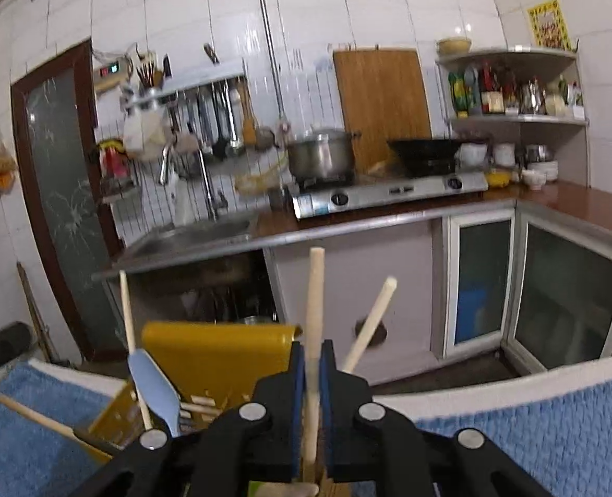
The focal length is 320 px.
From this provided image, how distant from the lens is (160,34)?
1190mm

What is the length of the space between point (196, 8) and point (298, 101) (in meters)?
0.730

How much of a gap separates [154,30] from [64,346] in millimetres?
1985

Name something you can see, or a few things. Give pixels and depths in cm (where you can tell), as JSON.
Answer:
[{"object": "yellow utensil holder", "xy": [215, 356], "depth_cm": 18.0}, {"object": "wooden utensil", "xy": [315, 299]}, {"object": "gas stove", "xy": [387, 192], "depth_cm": 100.5}, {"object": "towel", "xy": [543, 445], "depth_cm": 18.9}, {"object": "light blue spatula", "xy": [152, 383], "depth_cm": 18.3}]

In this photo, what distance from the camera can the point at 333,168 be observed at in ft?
3.541

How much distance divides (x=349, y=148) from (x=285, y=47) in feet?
2.158

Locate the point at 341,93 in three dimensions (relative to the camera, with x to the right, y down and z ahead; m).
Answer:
(0.160, -0.713, 1.351)

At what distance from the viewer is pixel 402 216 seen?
95.3 cm

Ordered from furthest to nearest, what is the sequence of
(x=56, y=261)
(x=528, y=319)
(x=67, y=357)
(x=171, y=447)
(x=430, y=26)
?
(x=67, y=357) > (x=56, y=261) > (x=430, y=26) > (x=528, y=319) > (x=171, y=447)

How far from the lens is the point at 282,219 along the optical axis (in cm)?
113.6

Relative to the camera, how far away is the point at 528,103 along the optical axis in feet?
3.468

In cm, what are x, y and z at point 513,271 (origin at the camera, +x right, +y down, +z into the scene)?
(79.8, 7.8, 104.9)

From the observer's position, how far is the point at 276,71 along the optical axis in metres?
1.303

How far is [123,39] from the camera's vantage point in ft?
3.824

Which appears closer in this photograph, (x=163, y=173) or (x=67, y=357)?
(x=163, y=173)

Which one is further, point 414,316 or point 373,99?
point 373,99

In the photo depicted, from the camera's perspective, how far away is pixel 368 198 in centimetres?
100.3

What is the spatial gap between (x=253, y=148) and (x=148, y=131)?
1.552 feet
